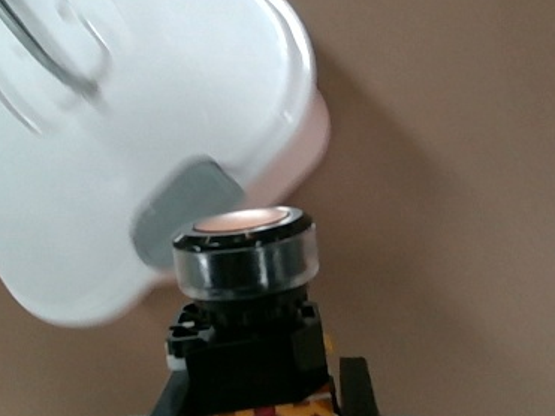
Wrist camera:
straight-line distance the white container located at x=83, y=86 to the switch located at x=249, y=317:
25.5 centimetres.
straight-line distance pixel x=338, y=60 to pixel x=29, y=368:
38.3 centimetres.
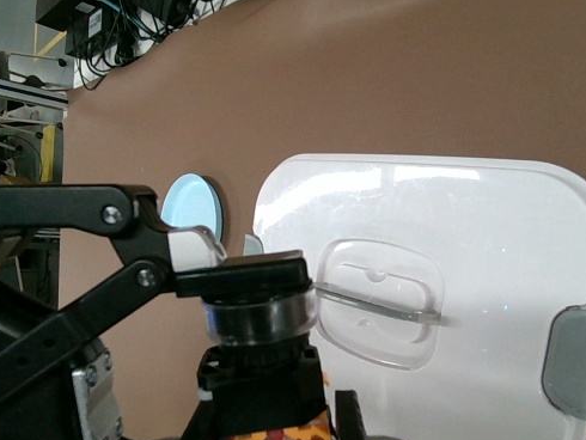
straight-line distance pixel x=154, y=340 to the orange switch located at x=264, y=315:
80.0 centimetres.
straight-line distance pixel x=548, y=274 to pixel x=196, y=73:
74.4 centimetres.
